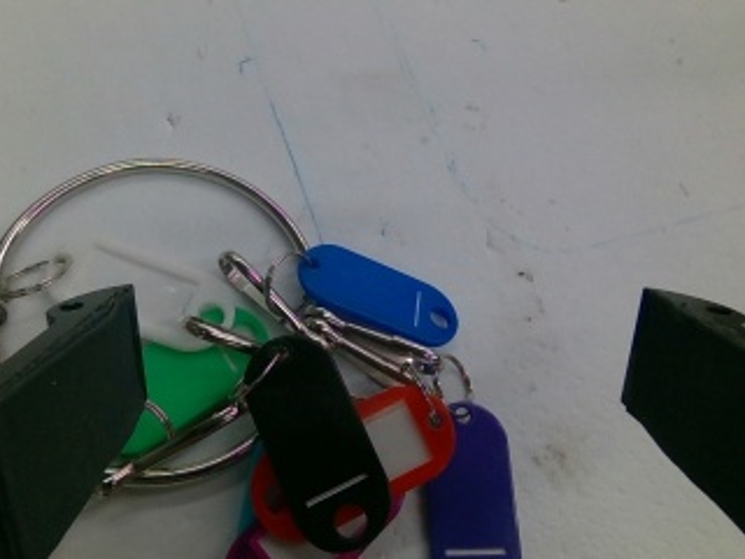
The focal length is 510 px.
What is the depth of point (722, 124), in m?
0.209
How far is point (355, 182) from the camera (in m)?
0.161
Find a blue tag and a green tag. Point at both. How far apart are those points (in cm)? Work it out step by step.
Blue tag: at (378, 296), depth ≈ 13.8 cm
Green tag: at (194, 378), depth ≈ 12.2 cm
Difference in the image plane ≈ 5.0 cm
Depth difference = 13.8 − 12.2 = 1.6 cm
Straight-line distance = √(difference in the image plane² + depth difference²) = √(5.0² + 1.6²) = 5.2 cm
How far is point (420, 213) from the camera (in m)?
0.162
